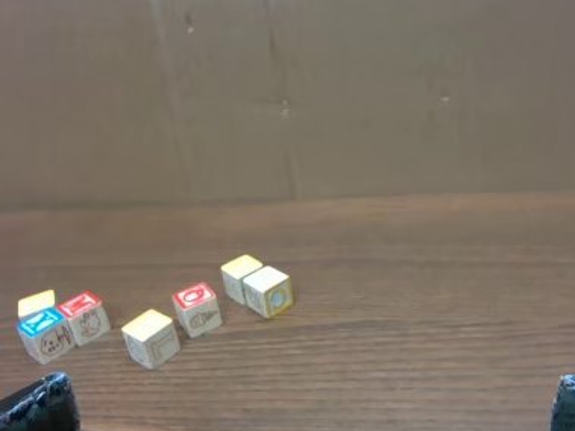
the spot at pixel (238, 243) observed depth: 56 cm
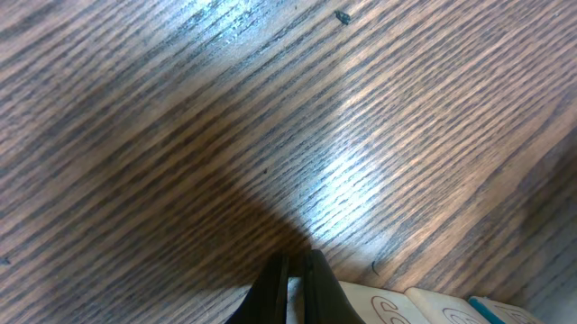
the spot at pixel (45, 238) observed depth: 8 cm
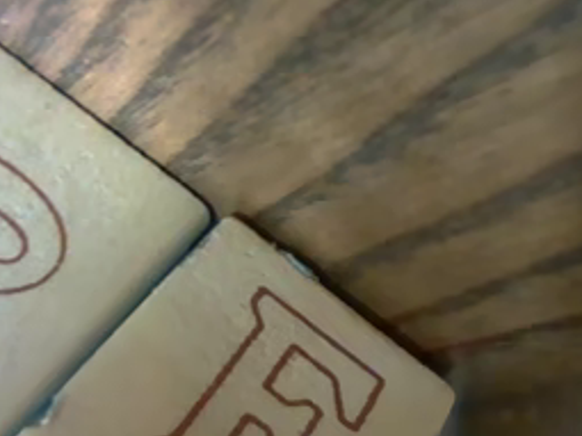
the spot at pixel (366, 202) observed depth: 7 cm
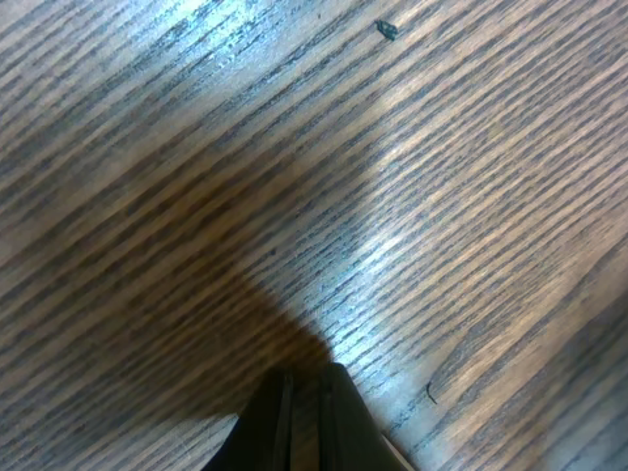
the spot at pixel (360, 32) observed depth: 8 cm
